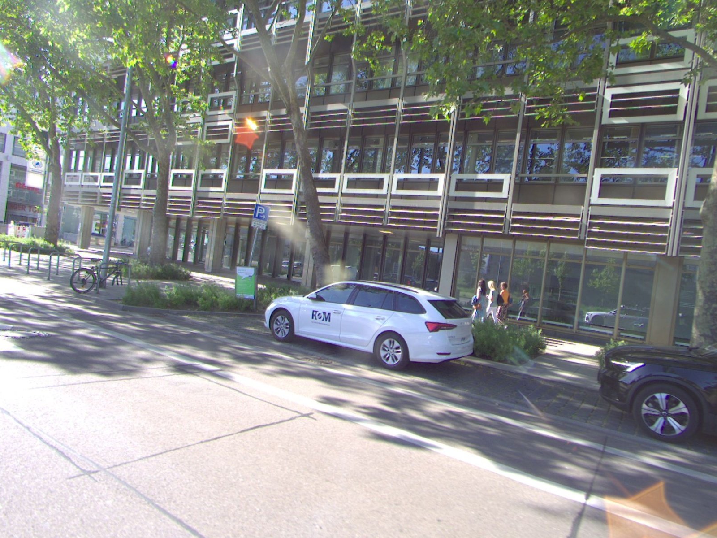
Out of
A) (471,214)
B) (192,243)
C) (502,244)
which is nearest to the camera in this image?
(471,214)

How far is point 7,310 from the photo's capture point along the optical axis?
28.9 ft

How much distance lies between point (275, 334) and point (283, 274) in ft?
72.9

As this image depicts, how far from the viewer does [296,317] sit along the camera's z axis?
9.13 m

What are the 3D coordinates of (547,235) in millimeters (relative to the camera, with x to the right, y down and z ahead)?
(6346, -1080, 14479)

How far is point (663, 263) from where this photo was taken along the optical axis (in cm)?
1362

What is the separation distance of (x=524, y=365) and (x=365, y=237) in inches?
597

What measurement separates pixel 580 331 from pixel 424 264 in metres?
8.38

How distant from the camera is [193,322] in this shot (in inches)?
420

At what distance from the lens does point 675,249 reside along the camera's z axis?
12367mm

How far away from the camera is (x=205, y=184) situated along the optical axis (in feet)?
86.4

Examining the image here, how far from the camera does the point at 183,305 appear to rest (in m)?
12.1

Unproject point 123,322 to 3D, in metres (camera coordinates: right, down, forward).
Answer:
(-4.81, 1.07, 9.42)

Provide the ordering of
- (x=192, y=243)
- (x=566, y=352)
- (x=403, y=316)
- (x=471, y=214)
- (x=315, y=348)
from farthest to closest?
(x=192, y=243)
(x=471, y=214)
(x=566, y=352)
(x=315, y=348)
(x=403, y=316)

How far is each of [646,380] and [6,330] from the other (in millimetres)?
9239

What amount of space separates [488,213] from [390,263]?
423 inches

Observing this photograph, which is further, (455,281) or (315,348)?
(455,281)

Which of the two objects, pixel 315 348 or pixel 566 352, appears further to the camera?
pixel 566 352

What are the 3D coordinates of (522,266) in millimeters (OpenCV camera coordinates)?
(9174, -169, 24239)

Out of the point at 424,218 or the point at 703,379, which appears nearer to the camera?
the point at 703,379

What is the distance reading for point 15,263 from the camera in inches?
739

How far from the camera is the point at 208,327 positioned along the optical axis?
33.9 ft

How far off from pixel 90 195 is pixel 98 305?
77.7ft
